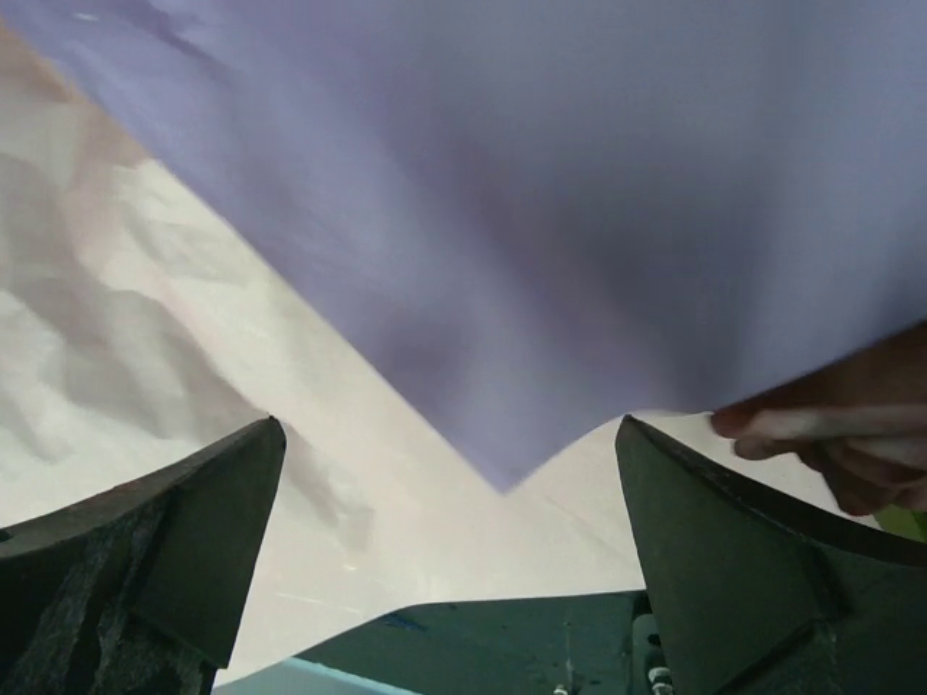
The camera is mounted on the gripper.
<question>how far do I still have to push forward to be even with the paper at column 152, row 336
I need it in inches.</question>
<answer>3 inches along the approach axis.</answer>
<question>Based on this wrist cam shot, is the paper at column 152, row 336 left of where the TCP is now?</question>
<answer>yes</answer>
